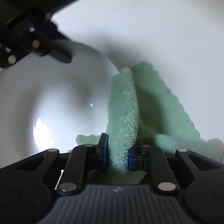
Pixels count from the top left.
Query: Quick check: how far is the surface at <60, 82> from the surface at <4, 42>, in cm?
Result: 8.3 cm.
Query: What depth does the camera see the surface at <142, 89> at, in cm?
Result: 21.7 cm.
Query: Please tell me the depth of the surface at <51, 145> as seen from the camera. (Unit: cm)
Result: 18.9 cm.
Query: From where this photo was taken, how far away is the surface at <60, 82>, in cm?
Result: 18.8 cm.
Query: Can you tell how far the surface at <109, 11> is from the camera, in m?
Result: 0.261 m.
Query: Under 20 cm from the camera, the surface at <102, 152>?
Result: Yes.
